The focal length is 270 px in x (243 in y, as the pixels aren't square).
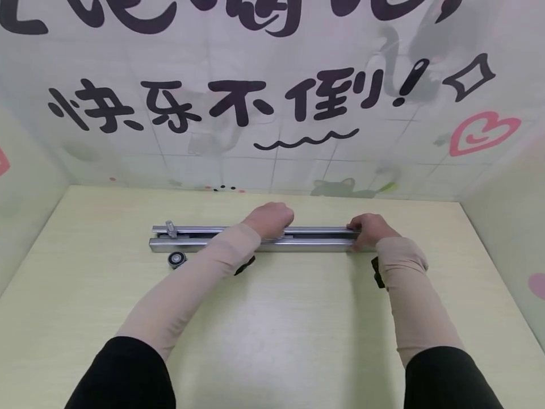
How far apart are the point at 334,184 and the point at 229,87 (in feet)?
1.166

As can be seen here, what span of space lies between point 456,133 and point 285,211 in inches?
14.82

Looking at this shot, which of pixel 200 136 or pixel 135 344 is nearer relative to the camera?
pixel 135 344

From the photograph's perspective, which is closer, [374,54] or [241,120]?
[374,54]

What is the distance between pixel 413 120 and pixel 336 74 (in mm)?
188

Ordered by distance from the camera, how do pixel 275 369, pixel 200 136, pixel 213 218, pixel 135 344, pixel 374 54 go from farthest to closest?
pixel 213 218 → pixel 200 136 → pixel 275 369 → pixel 374 54 → pixel 135 344

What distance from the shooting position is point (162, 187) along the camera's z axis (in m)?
0.664

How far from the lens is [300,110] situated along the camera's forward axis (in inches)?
18.76

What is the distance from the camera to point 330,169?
620 mm

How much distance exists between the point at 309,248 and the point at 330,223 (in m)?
0.214

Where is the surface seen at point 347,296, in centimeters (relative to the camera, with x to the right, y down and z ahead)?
(14.7, 20.1, 54.6)

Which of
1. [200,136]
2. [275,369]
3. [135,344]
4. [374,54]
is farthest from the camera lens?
[200,136]

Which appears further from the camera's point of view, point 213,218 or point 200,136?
point 213,218

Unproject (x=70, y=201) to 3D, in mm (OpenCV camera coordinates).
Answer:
(-488, -8, 628)

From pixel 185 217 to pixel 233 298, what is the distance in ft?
0.755

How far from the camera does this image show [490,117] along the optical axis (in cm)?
51.4

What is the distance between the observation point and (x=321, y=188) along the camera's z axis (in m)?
0.677

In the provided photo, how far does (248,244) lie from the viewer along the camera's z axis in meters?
0.392

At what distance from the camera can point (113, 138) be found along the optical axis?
0.515 m

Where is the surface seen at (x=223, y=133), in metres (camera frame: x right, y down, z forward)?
(-0.094, -0.150, 0.518)

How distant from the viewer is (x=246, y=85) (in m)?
0.430

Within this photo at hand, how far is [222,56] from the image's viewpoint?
394 millimetres

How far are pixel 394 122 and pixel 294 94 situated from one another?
7.93 inches
